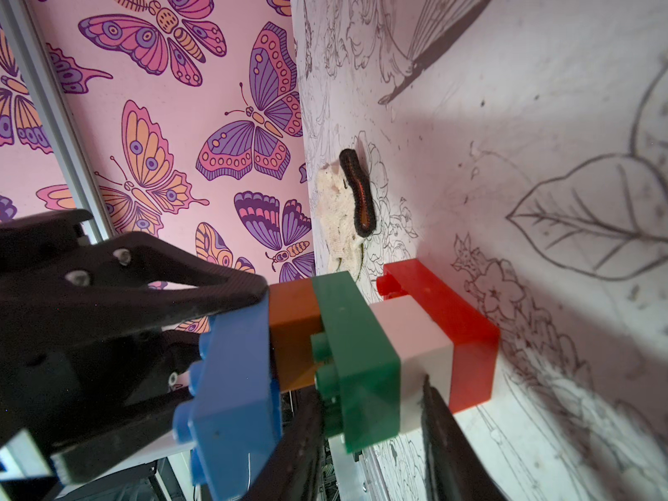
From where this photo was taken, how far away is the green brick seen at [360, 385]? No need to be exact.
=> Roughly 8 cm.
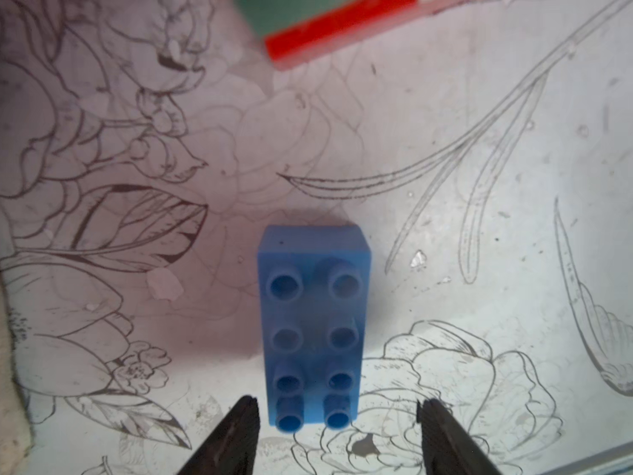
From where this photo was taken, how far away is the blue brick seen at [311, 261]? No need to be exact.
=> Roughly 8 cm.
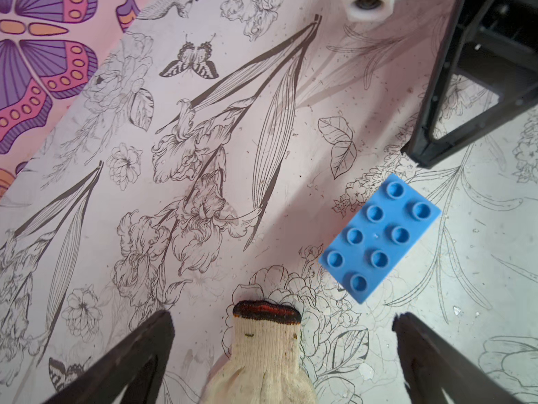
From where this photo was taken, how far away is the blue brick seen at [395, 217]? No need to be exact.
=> Roughly 13 cm.
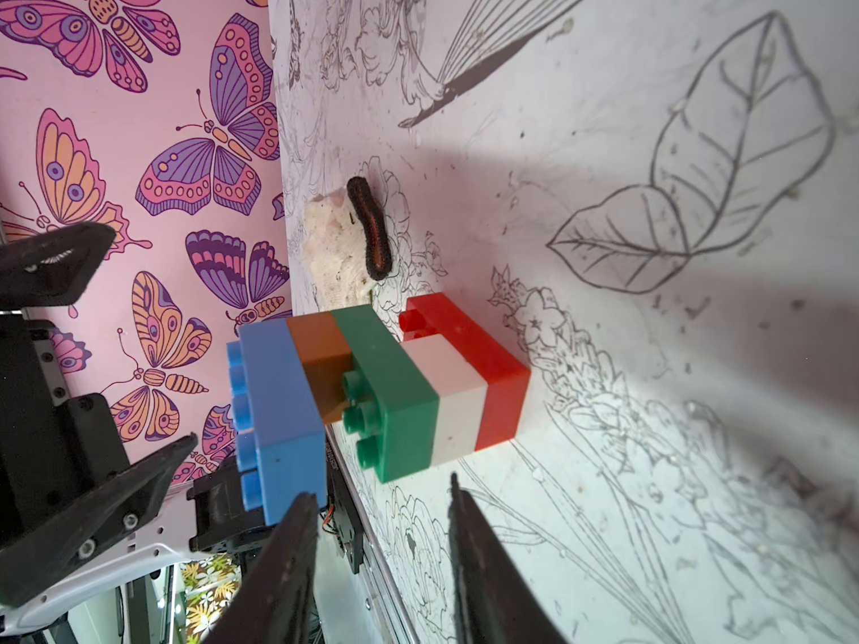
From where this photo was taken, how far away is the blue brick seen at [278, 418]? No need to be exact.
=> Roughly 11 cm.
